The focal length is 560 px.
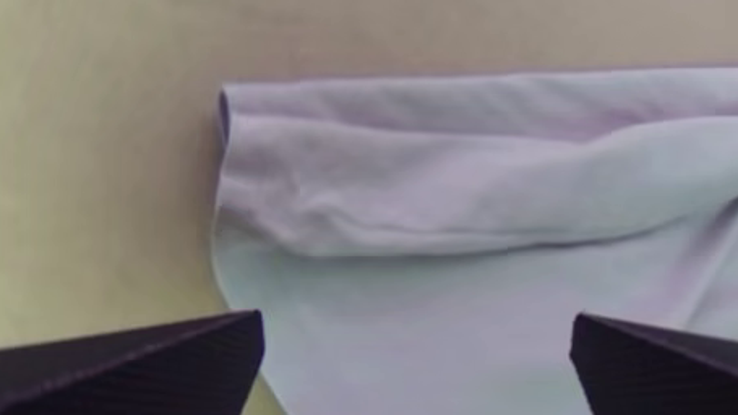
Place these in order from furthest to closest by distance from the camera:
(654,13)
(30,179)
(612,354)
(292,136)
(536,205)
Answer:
(654,13) > (536,205) > (292,136) > (30,179) > (612,354)

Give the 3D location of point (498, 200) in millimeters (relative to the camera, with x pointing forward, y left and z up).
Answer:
(218, -51, 3)

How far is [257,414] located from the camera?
164 millimetres

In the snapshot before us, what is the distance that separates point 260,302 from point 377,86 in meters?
0.10

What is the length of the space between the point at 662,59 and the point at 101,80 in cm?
33.5

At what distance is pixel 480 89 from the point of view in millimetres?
242

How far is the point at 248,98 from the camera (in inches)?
7.47

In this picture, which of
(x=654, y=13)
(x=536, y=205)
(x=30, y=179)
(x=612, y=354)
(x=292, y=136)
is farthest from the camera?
(x=654, y=13)

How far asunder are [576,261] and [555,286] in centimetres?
1.8

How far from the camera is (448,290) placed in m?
0.21

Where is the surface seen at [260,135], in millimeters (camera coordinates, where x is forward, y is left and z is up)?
(184, 36, 24)

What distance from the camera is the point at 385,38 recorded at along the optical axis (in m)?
0.23

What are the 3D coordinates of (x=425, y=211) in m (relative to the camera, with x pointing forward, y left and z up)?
(0.205, -0.021, -0.002)

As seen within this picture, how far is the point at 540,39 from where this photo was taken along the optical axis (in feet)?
0.91

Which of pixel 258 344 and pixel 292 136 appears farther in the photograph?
pixel 292 136

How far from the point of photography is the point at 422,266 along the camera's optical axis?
204mm

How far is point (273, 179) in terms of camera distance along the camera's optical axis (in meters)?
0.19

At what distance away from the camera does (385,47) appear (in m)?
0.23

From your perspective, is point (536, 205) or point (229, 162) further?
point (536, 205)

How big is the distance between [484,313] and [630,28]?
0.23 metres

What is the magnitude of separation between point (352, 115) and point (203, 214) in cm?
6.8

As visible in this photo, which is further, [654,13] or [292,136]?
[654,13]
